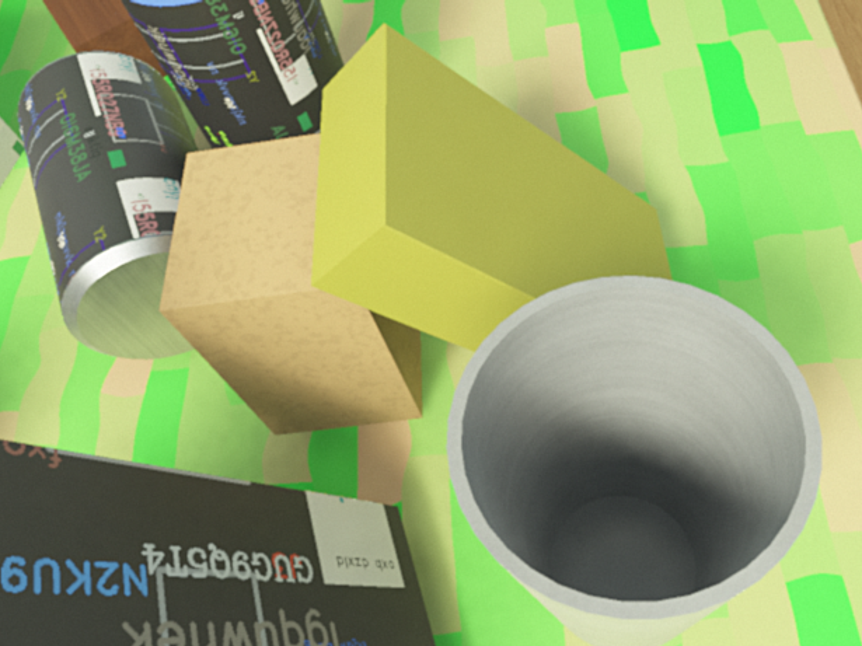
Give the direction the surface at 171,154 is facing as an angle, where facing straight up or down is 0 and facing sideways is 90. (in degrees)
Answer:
54 degrees
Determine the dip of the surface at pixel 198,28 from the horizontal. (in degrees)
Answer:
90 degrees
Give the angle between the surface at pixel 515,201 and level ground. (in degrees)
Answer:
51 degrees
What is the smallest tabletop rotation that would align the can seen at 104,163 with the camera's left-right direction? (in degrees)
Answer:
66 degrees
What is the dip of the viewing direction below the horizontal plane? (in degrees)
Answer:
56 degrees
